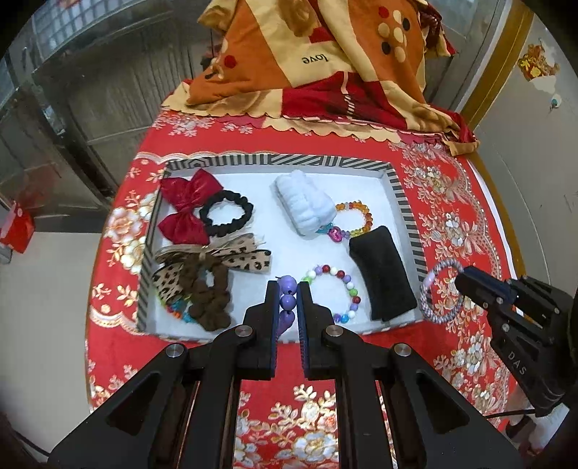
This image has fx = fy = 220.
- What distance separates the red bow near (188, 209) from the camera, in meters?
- The red bow near (188, 209) sits about 0.260 meters away.
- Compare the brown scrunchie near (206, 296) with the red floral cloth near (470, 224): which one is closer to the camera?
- Closer: the brown scrunchie
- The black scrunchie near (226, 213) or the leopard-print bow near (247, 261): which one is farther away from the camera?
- The black scrunchie is more distant.
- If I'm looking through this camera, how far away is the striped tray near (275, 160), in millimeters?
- It's roughly 292 millimeters from the lens.
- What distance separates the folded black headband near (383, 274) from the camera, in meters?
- About 0.231 meters.
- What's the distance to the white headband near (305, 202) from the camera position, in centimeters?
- Close to 25.1 centimeters.
